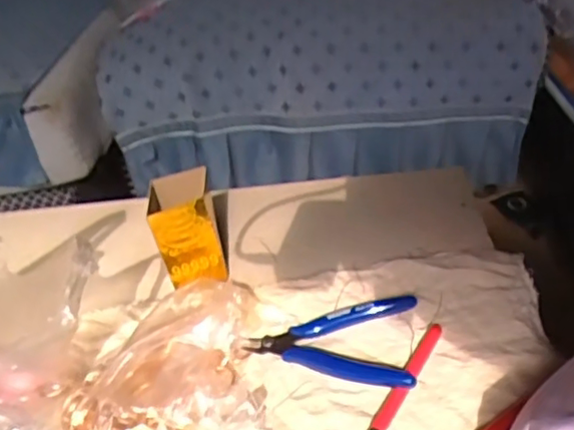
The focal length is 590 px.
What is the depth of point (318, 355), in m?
0.400
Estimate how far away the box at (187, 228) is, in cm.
46.5
